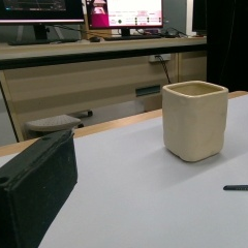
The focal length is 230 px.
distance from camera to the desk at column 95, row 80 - 145.9 cm
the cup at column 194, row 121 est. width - 9.6 cm
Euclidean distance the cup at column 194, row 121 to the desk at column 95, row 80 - 126.7 cm
